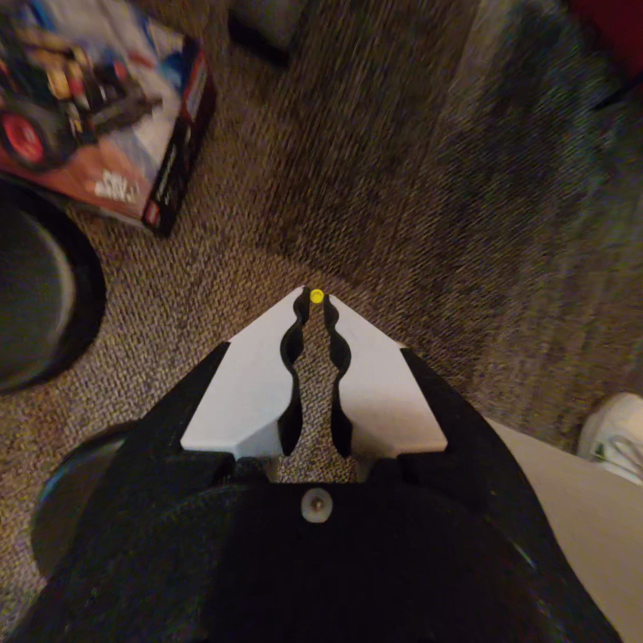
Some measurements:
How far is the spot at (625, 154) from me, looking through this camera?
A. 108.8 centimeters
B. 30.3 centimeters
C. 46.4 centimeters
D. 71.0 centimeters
C
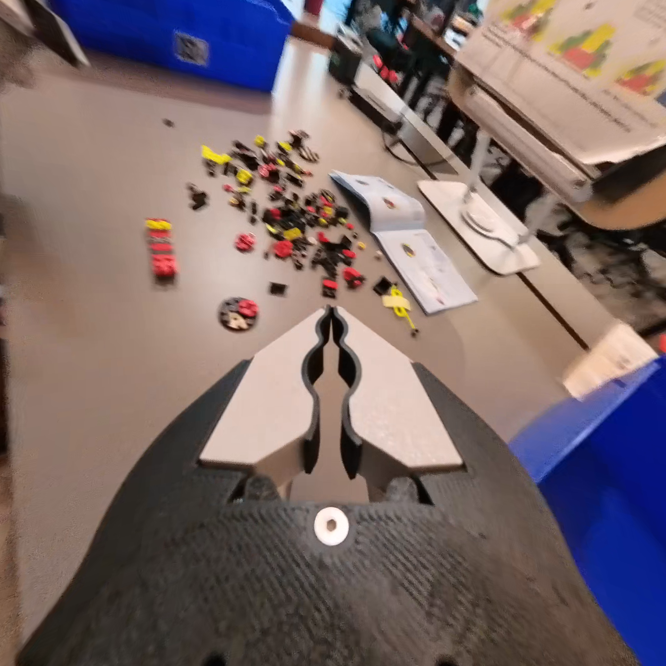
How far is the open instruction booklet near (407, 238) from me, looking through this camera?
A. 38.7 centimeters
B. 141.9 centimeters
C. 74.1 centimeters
A
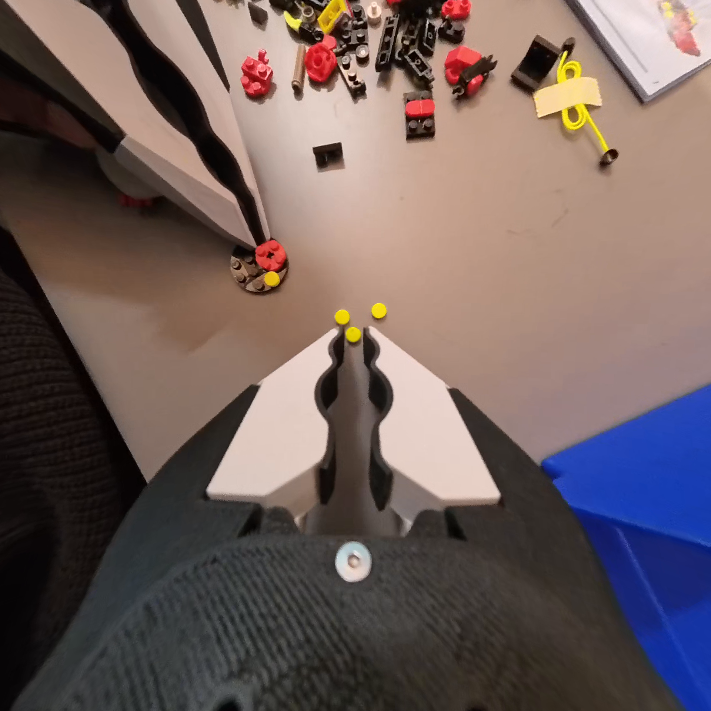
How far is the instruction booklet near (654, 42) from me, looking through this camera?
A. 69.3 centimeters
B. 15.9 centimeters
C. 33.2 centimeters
B
